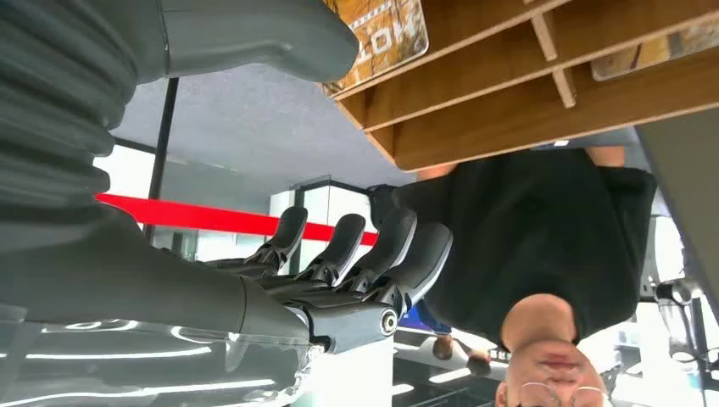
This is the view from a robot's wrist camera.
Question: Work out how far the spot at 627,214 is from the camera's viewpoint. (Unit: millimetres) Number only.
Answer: 588

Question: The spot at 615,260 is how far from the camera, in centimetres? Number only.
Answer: 56.3

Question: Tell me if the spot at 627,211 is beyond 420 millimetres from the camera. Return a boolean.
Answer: True

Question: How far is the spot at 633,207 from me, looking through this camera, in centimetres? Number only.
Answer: 58.7

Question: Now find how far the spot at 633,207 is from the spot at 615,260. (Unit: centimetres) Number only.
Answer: 9.8

